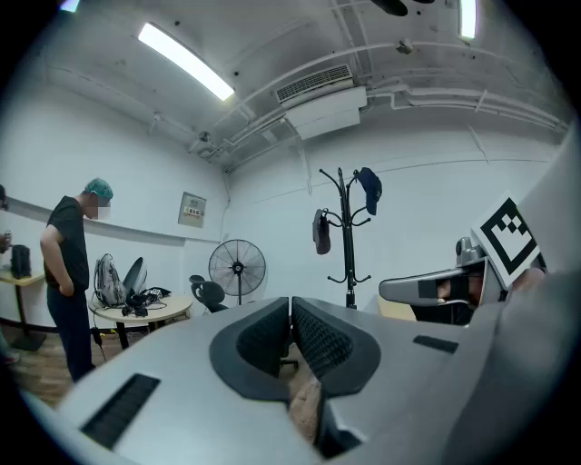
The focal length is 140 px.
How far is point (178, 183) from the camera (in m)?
1.957
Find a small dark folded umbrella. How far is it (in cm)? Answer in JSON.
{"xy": [320, 232], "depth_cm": 98.7}
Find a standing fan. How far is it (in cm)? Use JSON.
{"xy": [236, 269], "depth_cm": 196.1}
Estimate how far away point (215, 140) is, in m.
2.156
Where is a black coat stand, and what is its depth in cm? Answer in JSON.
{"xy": [348, 239], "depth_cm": 78.5}
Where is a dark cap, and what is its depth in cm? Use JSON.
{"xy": [369, 186], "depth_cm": 69.3}
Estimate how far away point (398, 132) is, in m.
1.481
